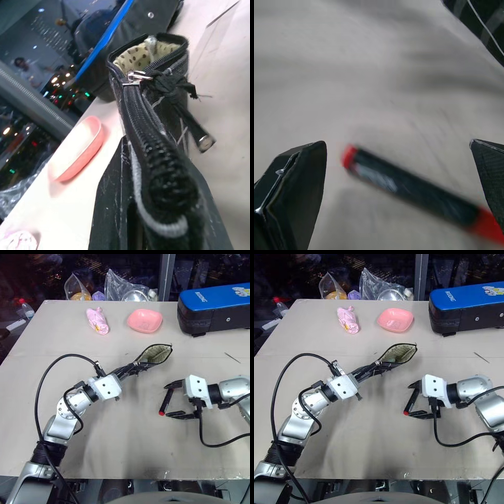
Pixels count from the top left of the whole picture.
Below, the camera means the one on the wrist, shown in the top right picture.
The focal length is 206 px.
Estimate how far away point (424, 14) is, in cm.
24.7
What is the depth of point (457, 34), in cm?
23.5
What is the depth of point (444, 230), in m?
0.125
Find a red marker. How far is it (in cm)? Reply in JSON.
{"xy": [413, 190], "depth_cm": 12.5}
